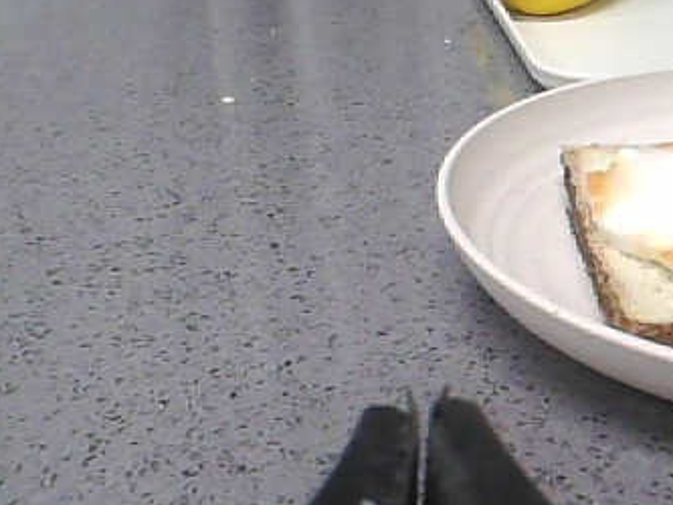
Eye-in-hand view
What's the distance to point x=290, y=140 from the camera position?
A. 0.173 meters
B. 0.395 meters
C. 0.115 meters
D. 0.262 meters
B. 0.395 meters
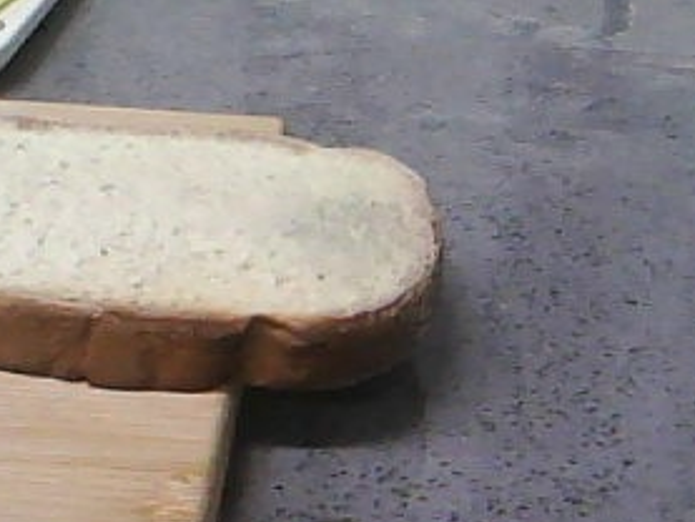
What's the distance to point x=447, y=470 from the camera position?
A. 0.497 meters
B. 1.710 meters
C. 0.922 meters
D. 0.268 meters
D. 0.268 meters
